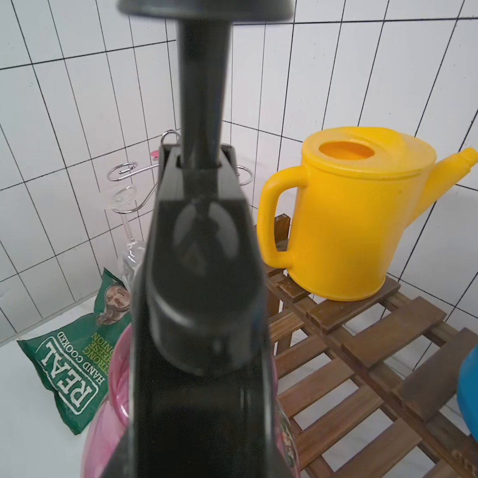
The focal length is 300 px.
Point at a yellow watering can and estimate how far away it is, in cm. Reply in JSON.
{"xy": [368, 179], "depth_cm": 20.9}
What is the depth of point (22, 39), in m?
0.47
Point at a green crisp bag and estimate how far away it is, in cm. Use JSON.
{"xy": [69, 353], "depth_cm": 51.7}
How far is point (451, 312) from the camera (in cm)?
44.8
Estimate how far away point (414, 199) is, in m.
0.23
